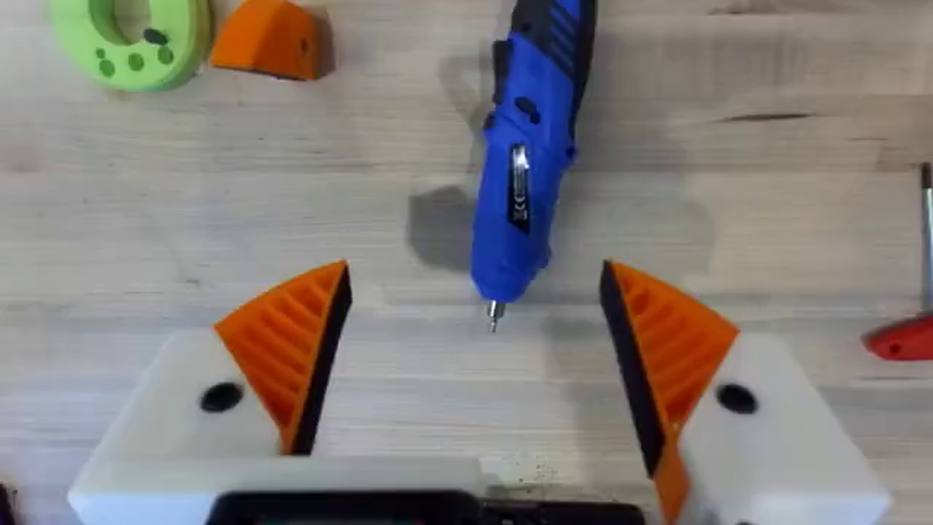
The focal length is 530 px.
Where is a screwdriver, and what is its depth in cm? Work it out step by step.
Pixel: (528, 146)
Edges: (484, 158), (565, 168)
Size in the image = √((565 − 484)² + (168 − 158)²) = 82 px
True size ≈ 4.6 cm
Depth = focal length × true size ÷ size in the image = 530 × 4.6 ÷ 82 = 29.7 cm
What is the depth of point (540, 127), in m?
0.291
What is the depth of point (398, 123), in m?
0.335
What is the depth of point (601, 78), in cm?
32.2
